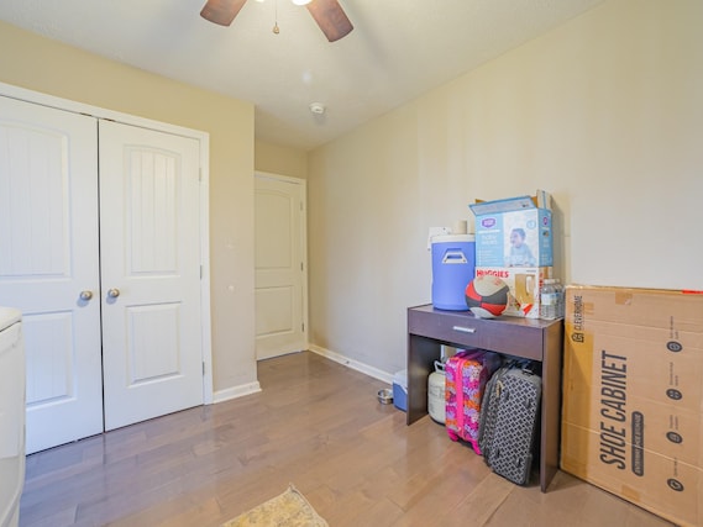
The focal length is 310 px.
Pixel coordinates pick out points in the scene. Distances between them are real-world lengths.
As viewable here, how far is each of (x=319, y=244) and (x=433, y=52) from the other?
7.38 feet

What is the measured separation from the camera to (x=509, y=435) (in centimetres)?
156

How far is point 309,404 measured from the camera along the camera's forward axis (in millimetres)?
2456

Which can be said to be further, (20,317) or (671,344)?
(671,344)

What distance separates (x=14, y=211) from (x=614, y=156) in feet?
10.9

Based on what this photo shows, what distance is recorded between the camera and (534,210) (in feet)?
5.61

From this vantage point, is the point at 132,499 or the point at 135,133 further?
the point at 135,133

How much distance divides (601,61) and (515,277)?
1.23 metres

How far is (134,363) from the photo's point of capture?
7.29 ft

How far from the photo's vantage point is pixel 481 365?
6.06ft

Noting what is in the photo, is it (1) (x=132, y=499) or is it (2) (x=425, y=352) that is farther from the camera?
(2) (x=425, y=352)

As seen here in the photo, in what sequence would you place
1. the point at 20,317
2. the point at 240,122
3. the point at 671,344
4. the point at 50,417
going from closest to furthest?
the point at 20,317 < the point at 671,344 < the point at 50,417 < the point at 240,122

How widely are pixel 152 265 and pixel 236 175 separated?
944 millimetres

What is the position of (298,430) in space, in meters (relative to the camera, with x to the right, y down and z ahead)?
(-0.35, 1.11, 2.09)

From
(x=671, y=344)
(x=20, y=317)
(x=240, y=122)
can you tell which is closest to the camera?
(x=20, y=317)

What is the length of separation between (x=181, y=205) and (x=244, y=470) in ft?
5.97

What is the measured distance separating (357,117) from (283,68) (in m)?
0.93

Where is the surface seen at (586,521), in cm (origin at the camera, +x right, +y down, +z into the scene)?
(100, 110, 131)

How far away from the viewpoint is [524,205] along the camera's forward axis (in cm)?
173

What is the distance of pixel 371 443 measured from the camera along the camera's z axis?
193 centimetres

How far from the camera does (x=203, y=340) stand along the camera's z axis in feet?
8.14

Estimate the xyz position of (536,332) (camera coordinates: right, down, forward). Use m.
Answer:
(0.90, 0.34, 1.51)

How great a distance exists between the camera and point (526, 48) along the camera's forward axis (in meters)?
1.92
